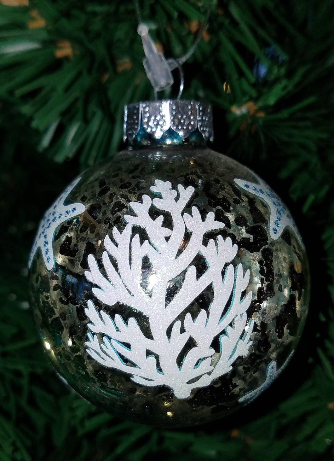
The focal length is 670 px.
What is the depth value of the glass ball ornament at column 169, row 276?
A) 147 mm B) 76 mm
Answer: A)
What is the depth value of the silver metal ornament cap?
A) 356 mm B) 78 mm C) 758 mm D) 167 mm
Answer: D)
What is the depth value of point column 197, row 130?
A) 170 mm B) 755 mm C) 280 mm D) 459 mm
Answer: A)
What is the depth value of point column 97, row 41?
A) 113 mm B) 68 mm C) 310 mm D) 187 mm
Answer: D)
